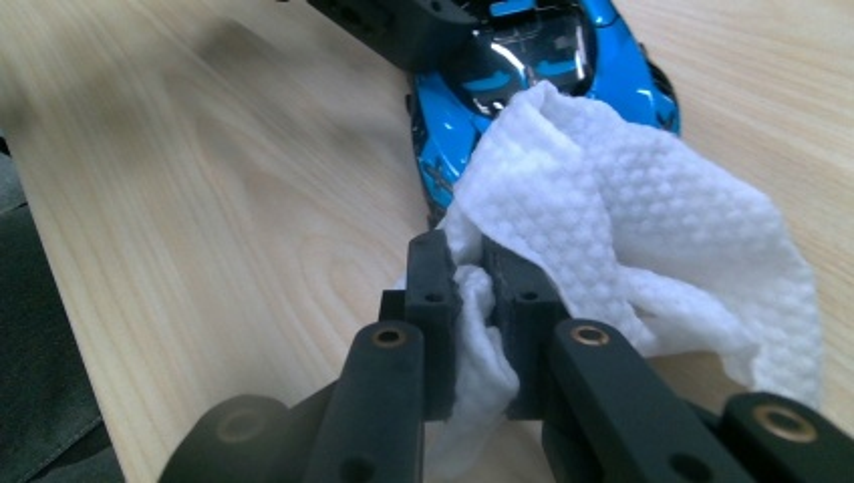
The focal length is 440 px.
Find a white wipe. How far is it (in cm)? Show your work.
Position in the image: (657, 240)
Endpoints: (474, 154), (819, 324)
Apparent span = √((819 - 474)² + (324 - 154)²) = 385 px
True span ≈ 6.7 cm
Depth = focal length · true span / apparent span = 440 · 6.7 / 385 = 7.7 cm
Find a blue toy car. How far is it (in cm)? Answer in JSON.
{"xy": [478, 47], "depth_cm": 12.0}
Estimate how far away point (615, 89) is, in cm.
11.0
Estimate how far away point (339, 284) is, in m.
0.125
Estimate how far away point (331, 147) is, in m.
0.152
